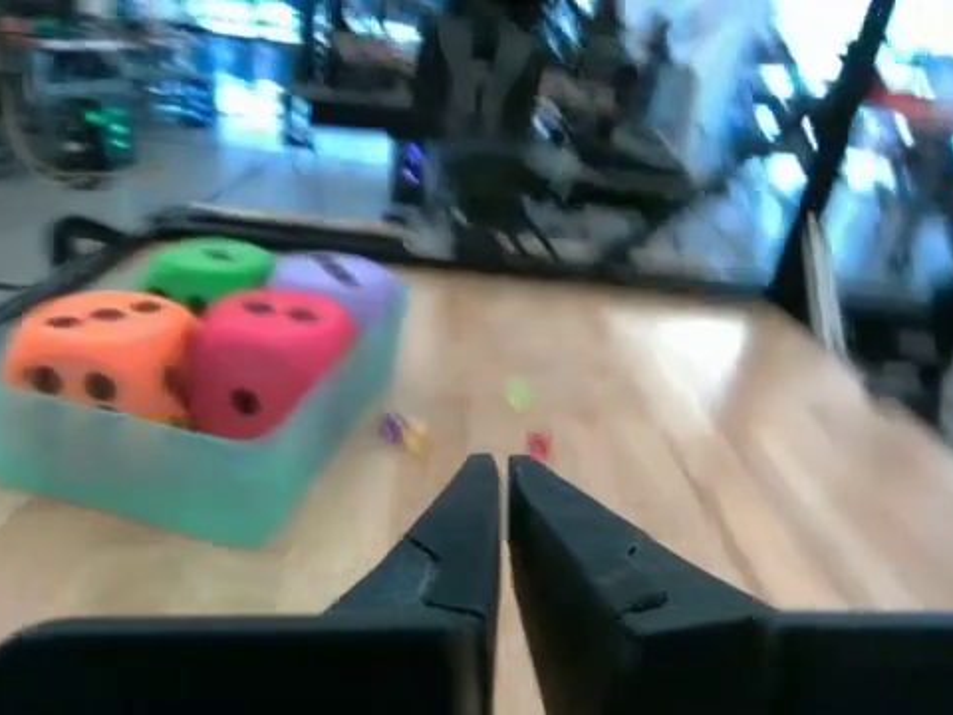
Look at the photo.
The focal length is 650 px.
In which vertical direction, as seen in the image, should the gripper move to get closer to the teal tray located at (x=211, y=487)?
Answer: down
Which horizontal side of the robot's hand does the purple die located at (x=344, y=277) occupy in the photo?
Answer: left
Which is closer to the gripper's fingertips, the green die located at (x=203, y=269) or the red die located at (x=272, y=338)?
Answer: red die
